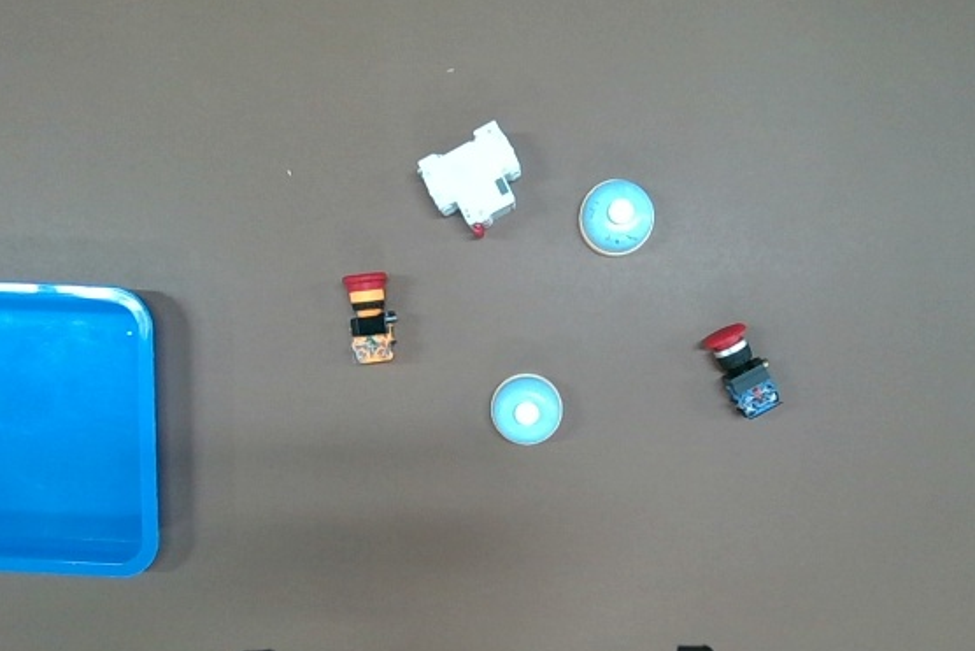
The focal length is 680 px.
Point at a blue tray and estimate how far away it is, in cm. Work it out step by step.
Pixel: (55, 358)
Edge pixels: (57, 285), (57, 572)
Size in pixels = 572 - 285 = 287 px
Actual size ≈ 25.9 cm
Distance = focal length * actual size / size in pixels = 680 * 25.9 / 287 = 61.4 cm
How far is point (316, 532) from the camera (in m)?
0.638
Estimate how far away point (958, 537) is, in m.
0.617
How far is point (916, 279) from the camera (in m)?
0.589
